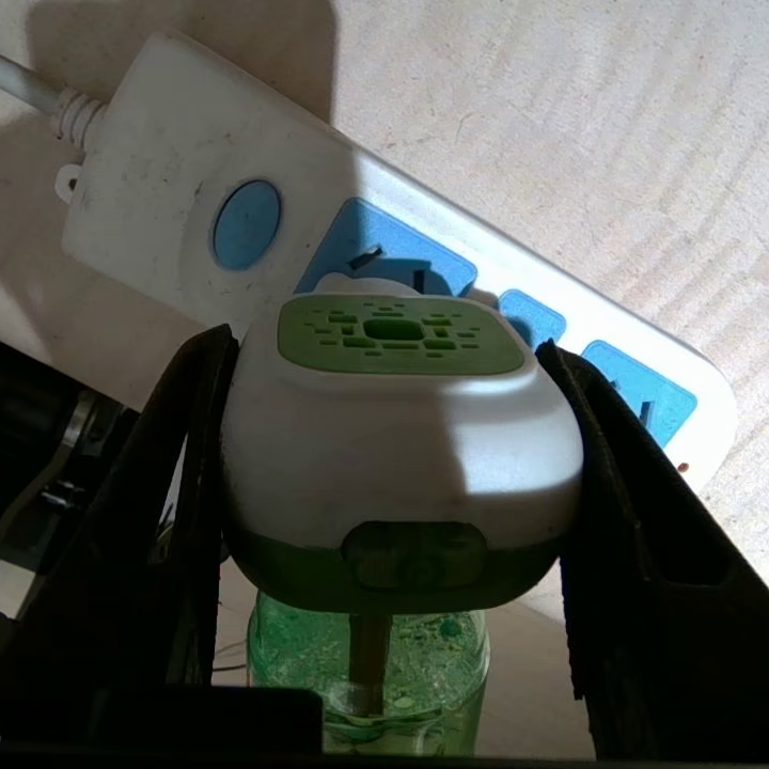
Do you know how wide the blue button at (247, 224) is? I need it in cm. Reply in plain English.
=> The estimated width of the blue button at (247, 224) is 1.4 centimetres.
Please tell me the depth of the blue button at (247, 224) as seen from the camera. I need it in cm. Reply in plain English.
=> The camera is separated from the blue button at (247, 224) by 16.2 centimetres.
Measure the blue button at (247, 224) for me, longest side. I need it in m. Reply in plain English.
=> The longest side of the blue button at (247, 224) is approximately 0.021 metres.
